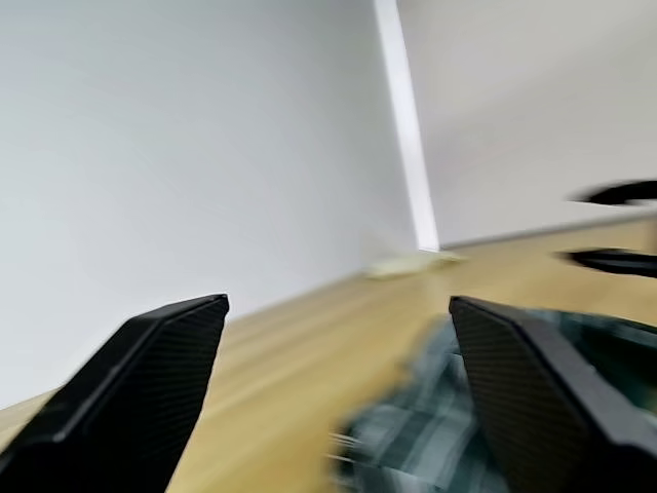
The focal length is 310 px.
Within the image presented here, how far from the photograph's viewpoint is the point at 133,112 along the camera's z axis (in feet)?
1.93

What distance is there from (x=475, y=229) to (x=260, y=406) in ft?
2.86

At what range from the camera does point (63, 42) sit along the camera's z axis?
52.4 cm

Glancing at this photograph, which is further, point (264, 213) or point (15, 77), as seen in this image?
point (264, 213)

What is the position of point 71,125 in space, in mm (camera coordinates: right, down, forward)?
(-453, -241, 533)

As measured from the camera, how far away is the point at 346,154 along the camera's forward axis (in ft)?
2.97

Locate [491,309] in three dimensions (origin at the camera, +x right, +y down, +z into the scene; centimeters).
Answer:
(3.9, 1.1, 7.8)

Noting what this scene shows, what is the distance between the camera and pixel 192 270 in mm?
645

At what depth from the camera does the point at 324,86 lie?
865 millimetres

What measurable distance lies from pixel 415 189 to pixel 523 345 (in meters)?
1.04

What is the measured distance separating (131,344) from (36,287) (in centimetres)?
62.3

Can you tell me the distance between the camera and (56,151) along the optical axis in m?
0.52

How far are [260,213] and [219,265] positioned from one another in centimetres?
15.8

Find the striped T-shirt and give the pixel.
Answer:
(431,432)

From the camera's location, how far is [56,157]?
20.58 inches

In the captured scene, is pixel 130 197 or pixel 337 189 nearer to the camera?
pixel 130 197

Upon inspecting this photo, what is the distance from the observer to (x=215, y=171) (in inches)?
26.73

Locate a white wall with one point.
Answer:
(205, 134)

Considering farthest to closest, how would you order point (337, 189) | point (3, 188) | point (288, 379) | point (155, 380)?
1. point (337, 189)
2. point (3, 188)
3. point (288, 379)
4. point (155, 380)
